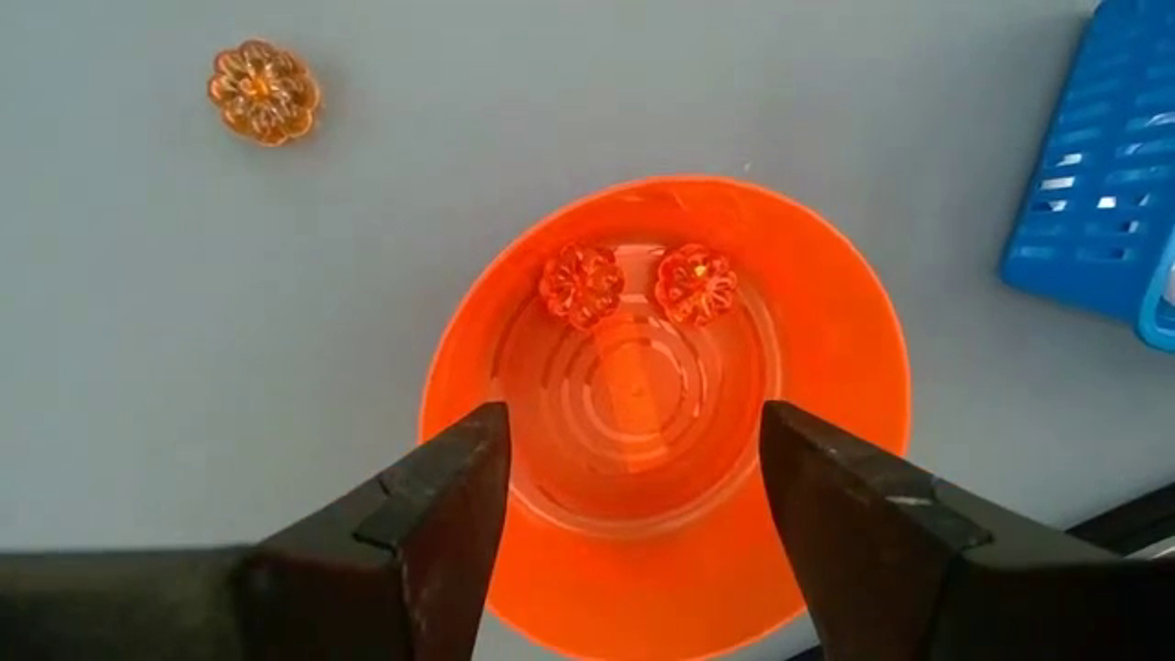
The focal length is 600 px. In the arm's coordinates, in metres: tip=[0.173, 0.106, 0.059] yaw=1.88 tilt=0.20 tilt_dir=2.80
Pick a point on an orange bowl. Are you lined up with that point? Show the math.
Orange bowl: at (663, 404)
Spot straight below the gripper: (589, 351)
Offset right in the image ≈ 0.023 m
Offset up in the image ≈ -0.018 m
Image right, in the arm's axes = (cos(yaw), sin(yaw)) = (cos(1.88), sin(1.88)) = (-0.304, 0.953)
Image up, in the arm's axes = (-sin(yaw), cos(yaw)) = (-0.953, -0.304)
Move = offset right × image right + offset up × image up = 0.023 × (-0.304, 0.953) + (-0.018) × (-0.953, -0.304) = (0.010, 0.027) m
Target = tip + move = (0.173, 0.106) + (0.010, 0.027) = (0.183, 0.133) m
Distance to move = √(0.010² + 0.027²) = 0.029 m
Lined up (within 0.02 m)? 0.029 ≥ 0.02, so no
